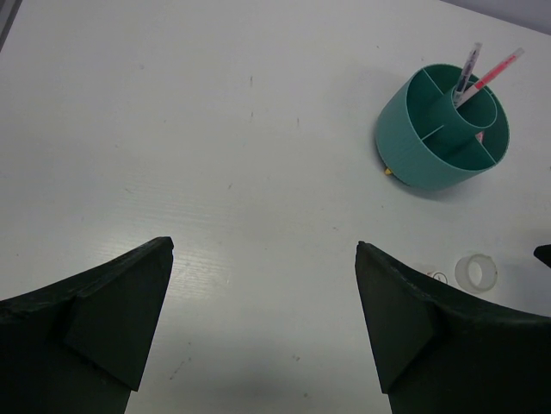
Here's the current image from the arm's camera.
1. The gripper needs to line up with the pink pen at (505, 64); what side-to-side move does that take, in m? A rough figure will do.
Right 0.26 m.
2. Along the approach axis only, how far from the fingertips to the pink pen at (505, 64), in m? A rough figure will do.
0.28 m.
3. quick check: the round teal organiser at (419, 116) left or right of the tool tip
Right.
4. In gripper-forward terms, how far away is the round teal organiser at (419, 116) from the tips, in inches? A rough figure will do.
12 in.
